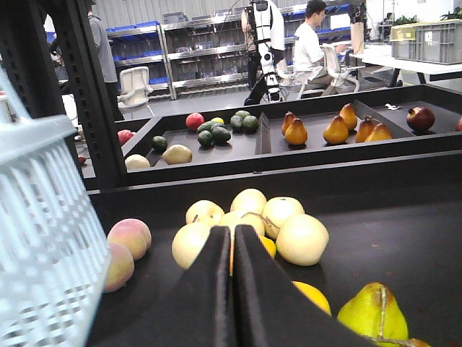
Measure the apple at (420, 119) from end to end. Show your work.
Real span ≈ 7.3 cm
Endpoints: (420, 107), (420, 131)
Span in the image = 131 - 107 = 24 px
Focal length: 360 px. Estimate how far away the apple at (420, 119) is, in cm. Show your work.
Distance from the camera = focal length * real span / span in the image = 360 * 7.3 / 24 = 109.5 cm
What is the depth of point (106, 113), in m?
0.84
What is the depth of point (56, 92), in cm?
85.1
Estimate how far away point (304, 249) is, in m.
0.55
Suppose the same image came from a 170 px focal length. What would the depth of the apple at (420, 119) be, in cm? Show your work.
Distance from the camera = focal length * real span / span in the image = 170 * 7.3 / 24 = 51.7 cm
